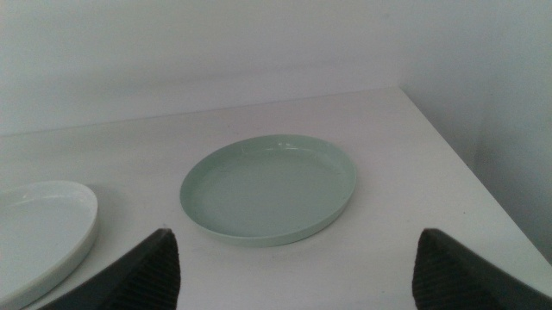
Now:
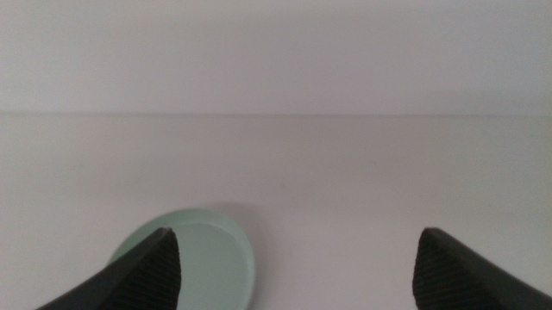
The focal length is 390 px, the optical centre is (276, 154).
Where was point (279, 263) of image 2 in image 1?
[124, 211]
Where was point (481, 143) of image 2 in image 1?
[327, 105]
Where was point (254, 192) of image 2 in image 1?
[105, 163]
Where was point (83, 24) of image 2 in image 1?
out of view
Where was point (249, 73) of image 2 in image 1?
[102, 59]
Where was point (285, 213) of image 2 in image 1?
[137, 173]
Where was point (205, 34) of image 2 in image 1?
[52, 15]
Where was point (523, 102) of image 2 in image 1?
[356, 70]
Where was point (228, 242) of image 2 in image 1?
[65, 203]
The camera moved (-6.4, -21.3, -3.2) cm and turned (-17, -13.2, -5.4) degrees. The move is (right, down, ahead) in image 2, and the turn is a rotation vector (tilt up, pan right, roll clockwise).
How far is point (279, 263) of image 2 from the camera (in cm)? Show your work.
Same point in image 1: (124, 211)
Lens distortion: small
Without the rotation = (124, 211) rotated by (17, 13.2, 5.4) degrees = (221, 84)
Shift in y = 84 - 263 = -179 px
Pixels from centre = 84 - 154 = -70 px
Depth = (focal length * move down - pixels from centre * move ahead) / shift = (390 * (-21.3) - (-70) * (-3.2)) / (-179) = (-8307 - 224) / (-179) = -8531 / (-179) = 47.7 cm
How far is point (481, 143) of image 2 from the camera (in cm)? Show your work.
Same point in image 1: (327, 105)
Lens distortion: small
Without the rotation = (327, 105) rotated by (17, 13.2, 5.4) degrees = (444, -18)
Shift in y = -18 - 143 = -161 px
Pixels from centre = -18 - 154 = -172 px
Depth = (focal length * move down - pixels from centre * move ahead) / shift = (390 * (-21.3) - (-172) * (-3.2)) / (-161) = (-8307 - 550.4) / (-161) = -8857.4 / (-161) = 55.0 cm
